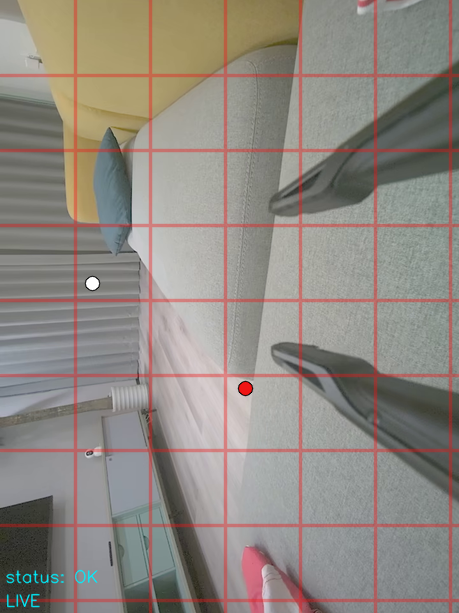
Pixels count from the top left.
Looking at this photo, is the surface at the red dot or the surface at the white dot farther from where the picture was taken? the surface at the white dot
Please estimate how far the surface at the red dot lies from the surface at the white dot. 2.86 metres
